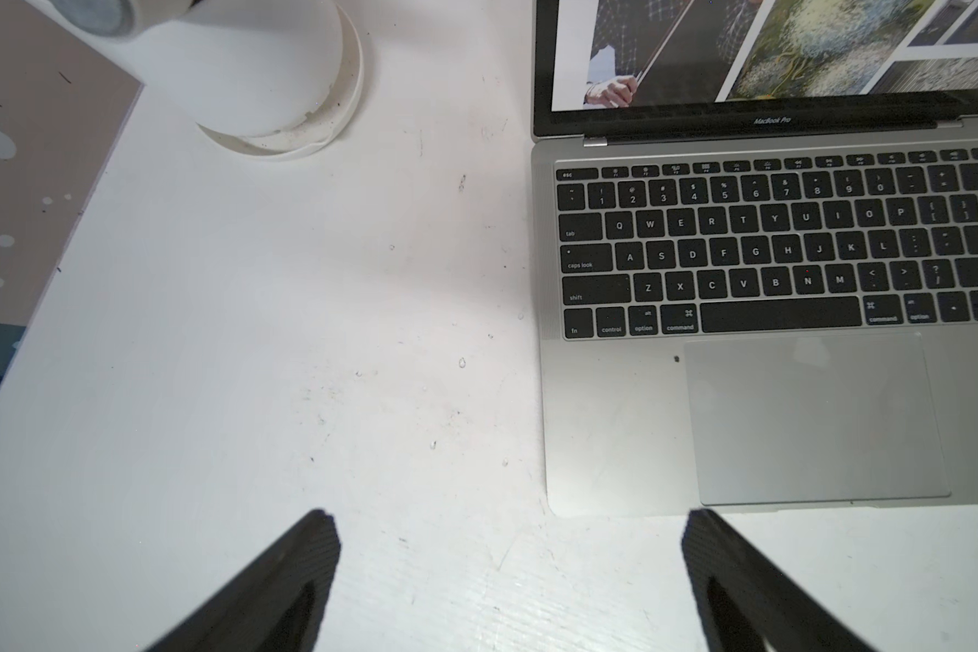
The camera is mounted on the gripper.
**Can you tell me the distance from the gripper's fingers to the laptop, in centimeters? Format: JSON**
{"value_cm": 23.5}

